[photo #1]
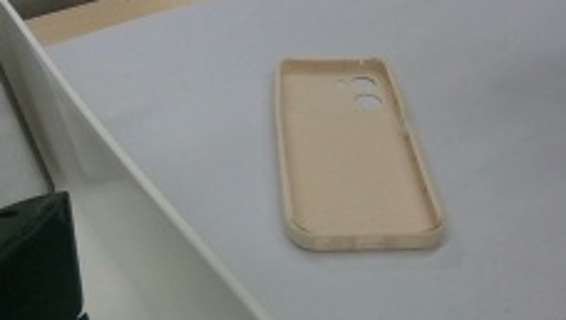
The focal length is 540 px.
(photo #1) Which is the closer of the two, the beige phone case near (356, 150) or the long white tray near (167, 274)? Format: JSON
{"result": "long white tray"}
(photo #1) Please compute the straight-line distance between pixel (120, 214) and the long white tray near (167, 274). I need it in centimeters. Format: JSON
{"result_cm": 3.7}
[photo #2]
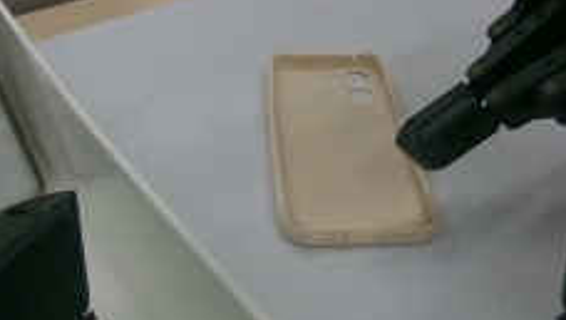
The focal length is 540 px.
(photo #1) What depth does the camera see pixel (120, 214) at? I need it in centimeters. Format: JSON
{"result_cm": 20.2}
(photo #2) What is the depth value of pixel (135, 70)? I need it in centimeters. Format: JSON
{"result_cm": 37.8}
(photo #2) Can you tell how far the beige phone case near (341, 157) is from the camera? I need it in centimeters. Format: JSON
{"result_cm": 31.1}
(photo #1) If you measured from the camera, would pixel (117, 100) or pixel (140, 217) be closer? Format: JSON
{"result": "pixel (140, 217)"}
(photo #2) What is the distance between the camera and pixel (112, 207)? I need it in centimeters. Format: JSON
{"result_cm": 19.5}
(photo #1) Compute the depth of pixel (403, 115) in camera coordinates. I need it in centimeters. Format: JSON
{"result_cm": 34.5}
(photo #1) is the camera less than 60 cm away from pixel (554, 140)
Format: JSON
{"result": true}
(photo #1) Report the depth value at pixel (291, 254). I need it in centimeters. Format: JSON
{"result_cm": 26.2}
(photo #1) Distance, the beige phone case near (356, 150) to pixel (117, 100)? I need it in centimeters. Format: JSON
{"result_cm": 16.0}
